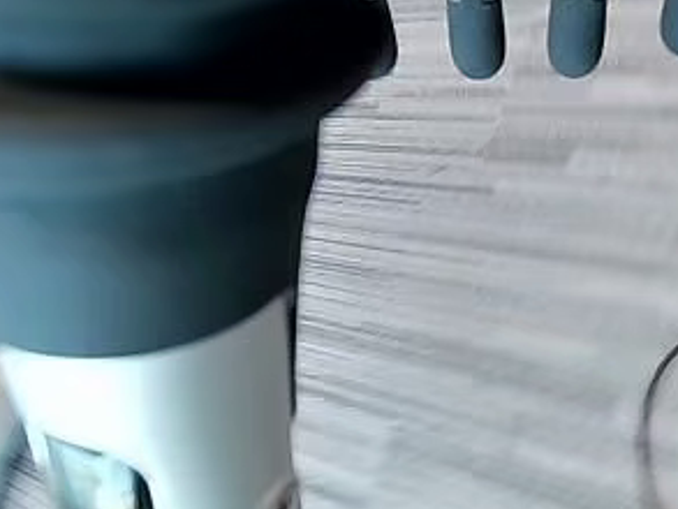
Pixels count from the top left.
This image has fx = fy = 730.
- Distance from camera to the spot at pixel (151, 475): does it exceed 10 centimeters?
A. No
B. Yes
- A.
- How far is the spot at pixel (554, 251) from the spot at pixel (600, 503)?
A. 39.1 centimeters
B. 24.7 centimeters
C. 15.6 centimeters
- B.
- Where along the depth axis is the spot at pixel (554, 251), counting from the camera?
A. 157.1 centimeters
B. 73.9 centimeters
- B.
- How far does the spot at pixel (40, 429) lie from the point of view of this shot?
A. 12.4 centimeters
B. 28.2 centimeters
C. 8.2 centimeters
D. 18.7 centimeters
- C.
- Camera-to-spot at pixel (139, 380) range?
A. 6.4 centimeters
B. 1.0 centimeters
C. 3.4 centimeters
D. 1.8 centimeters
- A.
- Is it more than 100 centimeters from the camera to the spot at pixel (600, 503)?
A. No
B. Yes
- A.
